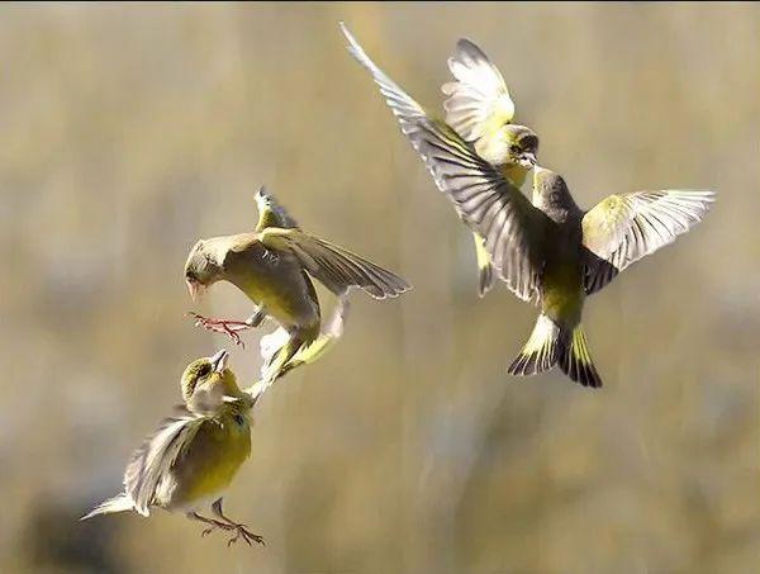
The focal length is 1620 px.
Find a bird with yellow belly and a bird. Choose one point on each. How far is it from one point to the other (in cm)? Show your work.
Bird with yellow belly: pixel (193, 452), depth: about 89.5 cm
Bird: pixel (542, 231), depth: about 93.7 cm
Gap in the image plane: about 23.3 cm
Depth gap = 93.7 - 89.5 = 4.2 cm
Straight-line distance = sqrt(gap in the image plane^2 + depth gap^2) = sqrt(23.3^2 + 4.2^2) = 23.7 cm
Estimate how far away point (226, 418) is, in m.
0.896
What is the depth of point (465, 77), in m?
1.045
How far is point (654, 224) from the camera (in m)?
0.950
